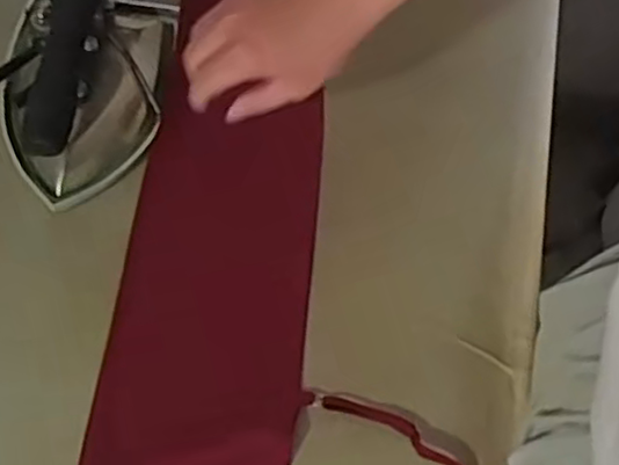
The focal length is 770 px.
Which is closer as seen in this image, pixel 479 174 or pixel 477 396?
pixel 477 396

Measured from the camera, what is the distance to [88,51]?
624mm

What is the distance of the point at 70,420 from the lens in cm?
61.7

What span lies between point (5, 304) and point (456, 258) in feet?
1.197

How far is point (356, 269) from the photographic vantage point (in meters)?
0.643

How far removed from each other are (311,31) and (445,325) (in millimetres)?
256

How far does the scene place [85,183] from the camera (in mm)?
622

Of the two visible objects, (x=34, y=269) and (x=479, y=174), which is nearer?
(x=34, y=269)

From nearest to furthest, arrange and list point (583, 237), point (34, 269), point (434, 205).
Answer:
point (34, 269)
point (434, 205)
point (583, 237)

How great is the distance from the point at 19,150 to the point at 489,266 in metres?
0.392

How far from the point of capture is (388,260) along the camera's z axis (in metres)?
0.645

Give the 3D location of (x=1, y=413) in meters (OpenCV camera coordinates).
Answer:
(-0.246, 0.145, 0.612)

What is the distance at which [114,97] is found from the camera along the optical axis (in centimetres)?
62.8

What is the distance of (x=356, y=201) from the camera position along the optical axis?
660 millimetres

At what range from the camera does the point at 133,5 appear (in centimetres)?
66.3

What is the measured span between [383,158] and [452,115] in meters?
0.071

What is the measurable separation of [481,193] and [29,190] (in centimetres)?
37.1

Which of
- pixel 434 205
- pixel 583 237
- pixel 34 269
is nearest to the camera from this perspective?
pixel 34 269

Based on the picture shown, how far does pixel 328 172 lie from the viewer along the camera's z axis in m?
0.664

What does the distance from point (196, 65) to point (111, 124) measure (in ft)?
0.401

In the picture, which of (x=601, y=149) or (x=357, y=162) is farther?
(x=601, y=149)

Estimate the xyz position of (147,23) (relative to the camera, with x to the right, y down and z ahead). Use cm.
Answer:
(-14.1, -18.3, 66.4)

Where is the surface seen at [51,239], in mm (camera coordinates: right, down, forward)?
(-202, 6, 595)
